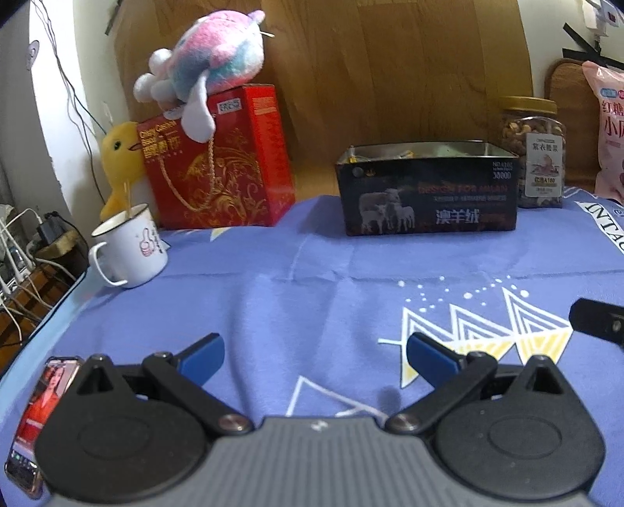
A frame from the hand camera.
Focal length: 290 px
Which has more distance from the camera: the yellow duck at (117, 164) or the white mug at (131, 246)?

The yellow duck

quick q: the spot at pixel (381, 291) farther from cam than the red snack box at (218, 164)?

Nope

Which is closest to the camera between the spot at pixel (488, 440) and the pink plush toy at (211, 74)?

The spot at pixel (488, 440)

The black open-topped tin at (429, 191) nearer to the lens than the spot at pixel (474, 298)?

Nope

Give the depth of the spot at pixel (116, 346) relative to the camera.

~22.9 cm

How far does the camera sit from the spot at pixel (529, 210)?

~30.6 cm

